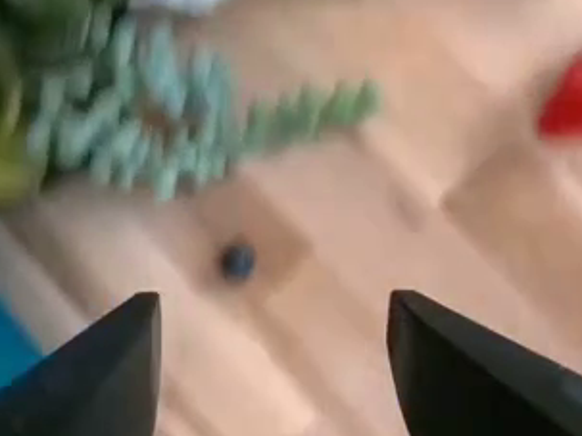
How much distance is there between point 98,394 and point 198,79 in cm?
14.3

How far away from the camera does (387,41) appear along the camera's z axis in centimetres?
24.1

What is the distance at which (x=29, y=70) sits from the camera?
0.559 ft

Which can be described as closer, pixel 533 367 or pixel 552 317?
pixel 533 367

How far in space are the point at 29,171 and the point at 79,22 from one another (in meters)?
0.05

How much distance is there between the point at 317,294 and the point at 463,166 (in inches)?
2.89

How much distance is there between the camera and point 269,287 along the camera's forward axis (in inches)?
9.63

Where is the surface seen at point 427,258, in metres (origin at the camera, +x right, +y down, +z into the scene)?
(0.051, 0.015, 0.244)

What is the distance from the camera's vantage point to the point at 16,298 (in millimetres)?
246

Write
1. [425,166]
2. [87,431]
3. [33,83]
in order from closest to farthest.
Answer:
[87,431]
[33,83]
[425,166]

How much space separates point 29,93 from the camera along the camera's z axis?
17.3cm

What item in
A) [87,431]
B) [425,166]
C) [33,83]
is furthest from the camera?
[425,166]

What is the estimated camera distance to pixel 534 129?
241mm

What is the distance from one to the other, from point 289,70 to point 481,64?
7.2 centimetres

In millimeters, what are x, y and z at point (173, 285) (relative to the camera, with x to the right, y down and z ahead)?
(-47, 27, 245)

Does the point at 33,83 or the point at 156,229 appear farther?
the point at 156,229

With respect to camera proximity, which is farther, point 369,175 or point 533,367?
point 369,175

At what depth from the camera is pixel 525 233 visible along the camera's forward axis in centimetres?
24.3

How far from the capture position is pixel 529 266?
24.3 cm

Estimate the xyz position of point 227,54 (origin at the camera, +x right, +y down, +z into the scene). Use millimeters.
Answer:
(-25, -64, 241)

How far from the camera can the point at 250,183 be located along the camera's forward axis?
24.3 cm

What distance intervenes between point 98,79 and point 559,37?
6.64 inches

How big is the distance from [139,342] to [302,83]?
17.3 cm
